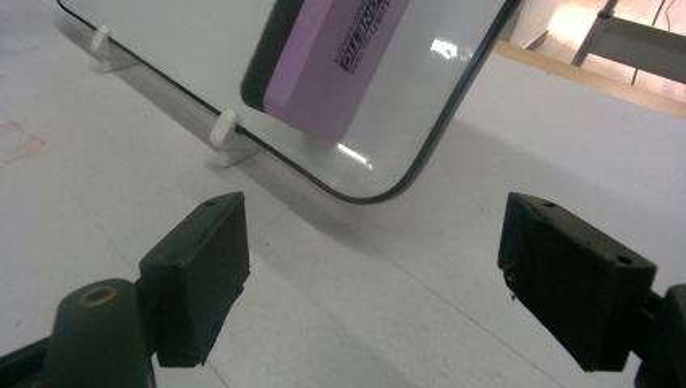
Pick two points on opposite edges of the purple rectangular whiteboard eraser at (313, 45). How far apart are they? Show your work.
Physical size ≈ 5.3 cm
Opposite edges: (268, 24), (373, 74)
Size in pixels = √((373 − 268)² + (74 − 24)²) = 116 px
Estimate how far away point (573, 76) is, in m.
0.408
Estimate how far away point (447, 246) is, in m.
0.192
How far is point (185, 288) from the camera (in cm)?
6.6
